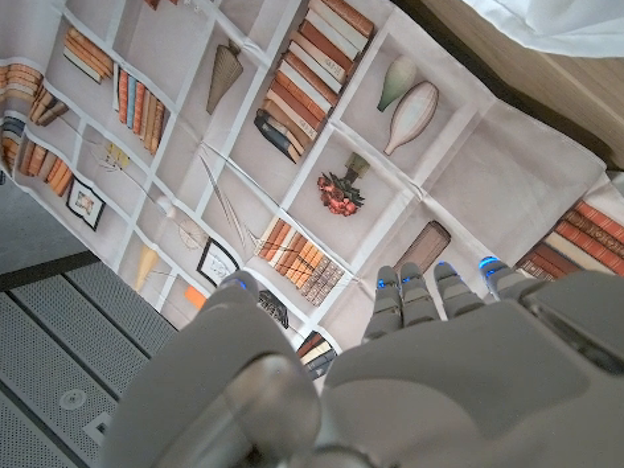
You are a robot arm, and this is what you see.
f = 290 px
Compute the norm of the vector from the spot at pixel 405,37 to the spot at pixel 111,348.
a) 154.1 centimeters
b) 292.1 centimeters
Answer:
a
From where this photo was taken, how far away is the spot at pixel 525,234?
a) 44.3 centimeters
b) 20.3 centimeters
Answer:
a
From the spot at pixel 23,117, how far is the spot at pixel 525,234?
a) 117.2 centimeters
b) 58.4 centimeters
Answer:
a
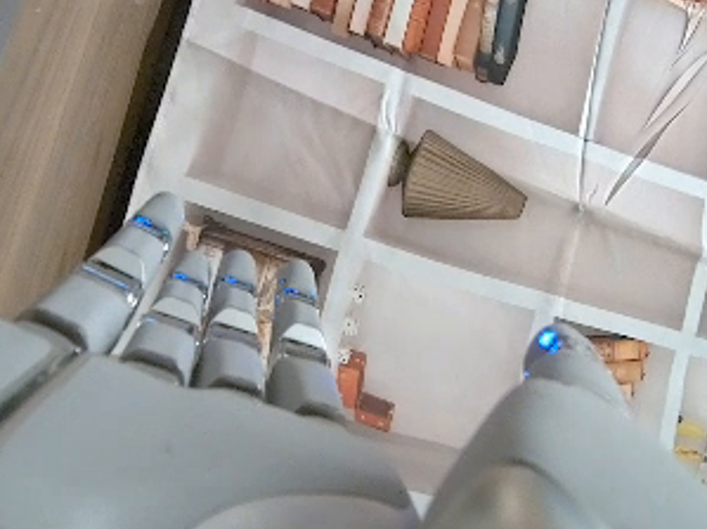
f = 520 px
Compute the norm of the vector from the spot at pixel 381,336 to the spot at pixel 275,29.
a) 12.7 centimeters
b) 26.5 centimeters
c) 2.9 centimeters
d) 6.0 centimeters
Answer:
b
From where this photo was taken, how far away is the spot at pixel 381,336?
a) 18.0 centimeters
b) 29.2 centimeters
c) 47.3 centimeters
Answer:
c
From the spot at pixel 580,114, how far is the spot at pixel 329,112?
a) 7.7 centimeters
b) 25.1 centimeters
c) 13.9 centimeters
Answer:
b
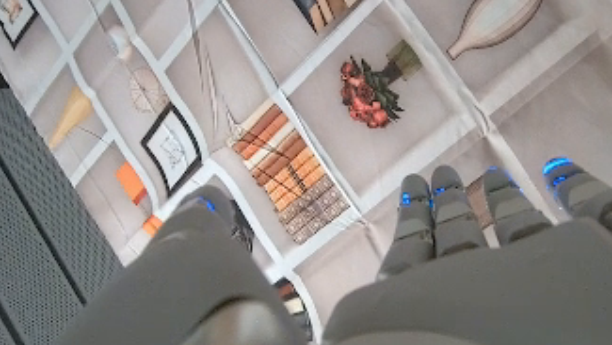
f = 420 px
Compute the norm of the vector from the spot at pixel 89,164 to the spot at pixel 488,44.
a) 31.7 centimeters
b) 68.7 centimeters
Answer:
b
From where this photo was taken, how far away is the spot at pixel 46,27?
a) 287.7 centimeters
b) 149.5 centimeters
c) 77.7 centimeters
Answer:
c
From the spot at pixel 371,42, how far is the spot at pixel 14,230?
a) 132.2 centimeters
b) 80.1 centimeters
c) 48.5 centimeters
d) 218.4 centimeters
Answer:
a
